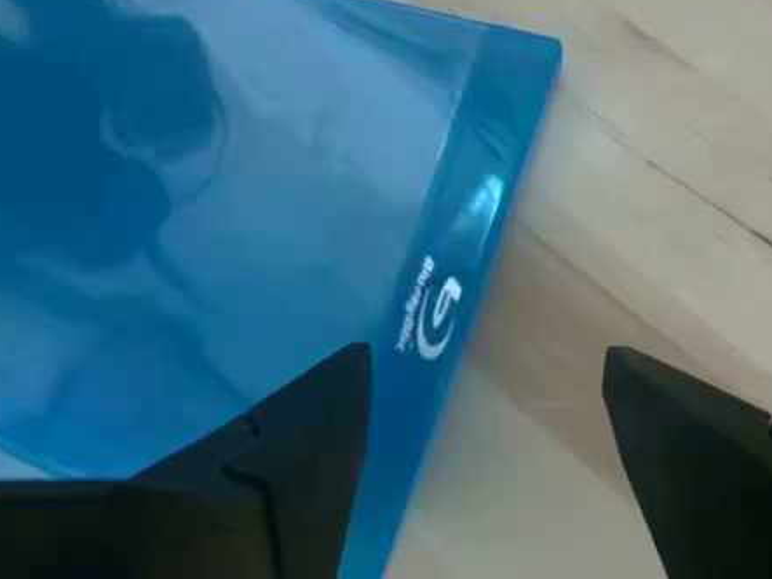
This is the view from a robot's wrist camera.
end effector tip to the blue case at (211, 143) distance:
9.7cm
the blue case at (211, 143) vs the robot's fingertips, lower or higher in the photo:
higher
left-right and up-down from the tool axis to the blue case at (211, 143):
left 7.1cm, up 3.4cm
